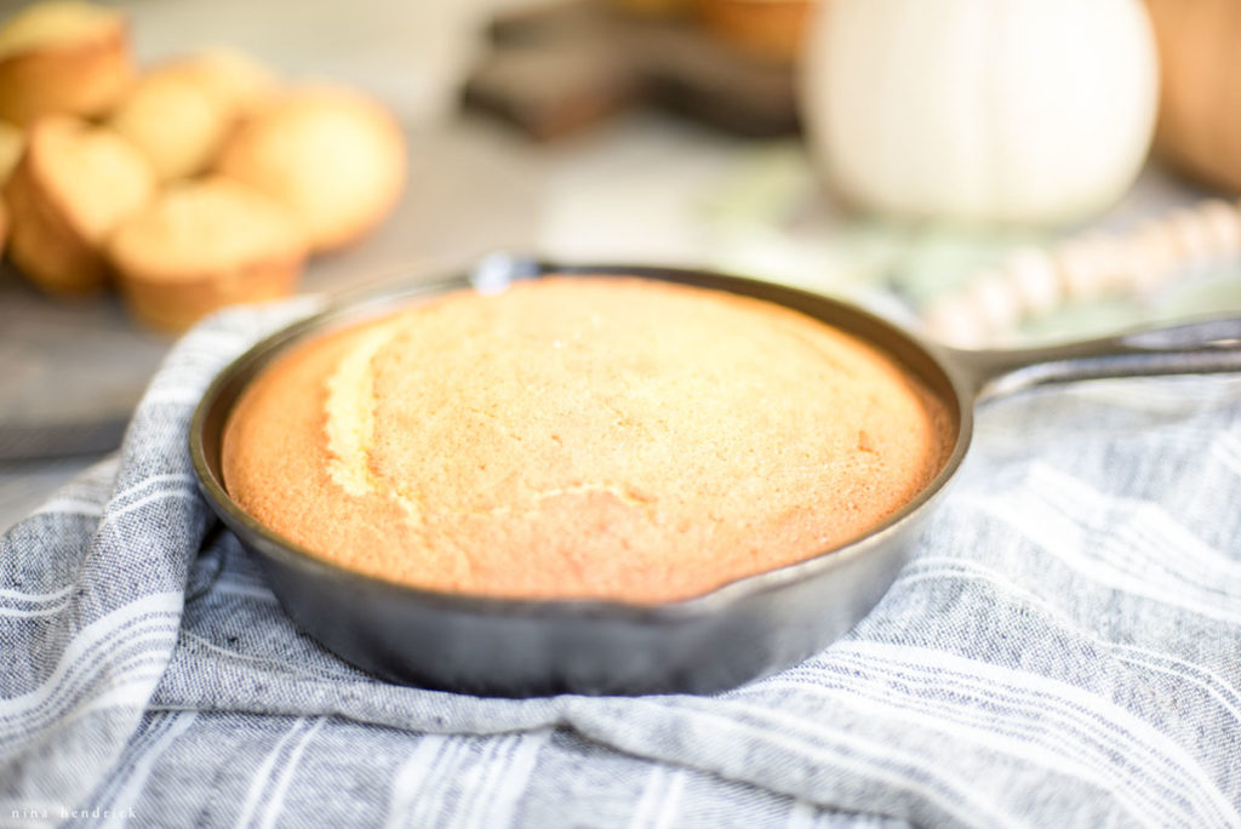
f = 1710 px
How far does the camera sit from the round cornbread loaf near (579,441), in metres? 0.485
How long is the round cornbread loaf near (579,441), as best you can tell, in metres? 0.210
